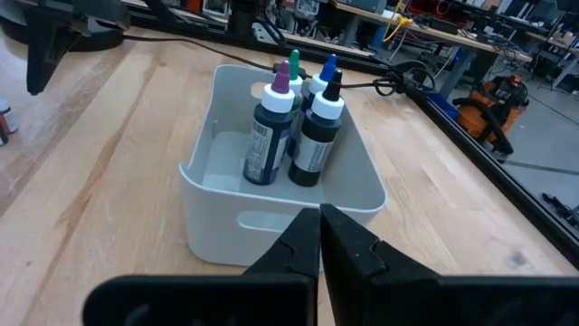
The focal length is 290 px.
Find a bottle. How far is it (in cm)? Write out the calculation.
Position in the image: (272, 113)
Edge pixels: (260, 184), (283, 62)
Apparent size = √((283 − 260)² + (184 − 62)²) = 124 px
Actual size ≈ 11.7 cm
Distance = focal length × actual size ÷ apparent size = 290 × 11.7 ÷ 124 = 27.4 cm
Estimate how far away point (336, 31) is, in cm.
231.3
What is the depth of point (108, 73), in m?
0.39
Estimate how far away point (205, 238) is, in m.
0.20
